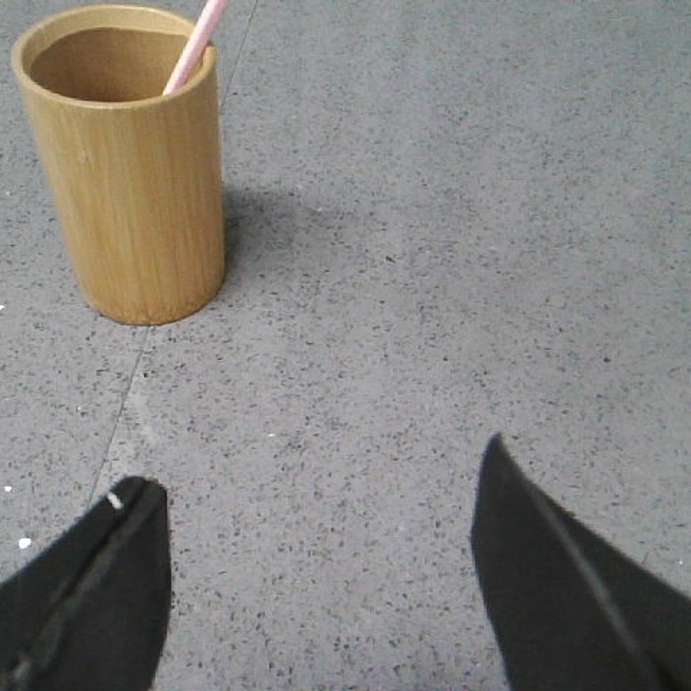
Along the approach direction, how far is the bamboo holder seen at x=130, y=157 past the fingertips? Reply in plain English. About 19.5 centimetres.
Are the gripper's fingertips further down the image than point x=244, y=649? No.
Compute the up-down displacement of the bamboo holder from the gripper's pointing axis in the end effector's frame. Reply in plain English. Approximately 3.5 centimetres up.
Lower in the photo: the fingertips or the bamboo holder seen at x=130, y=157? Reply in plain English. In the photo, the fingertips appear lower than the bamboo holder seen at x=130, y=157.
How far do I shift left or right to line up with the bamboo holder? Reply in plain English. 7.5 centimetres left.
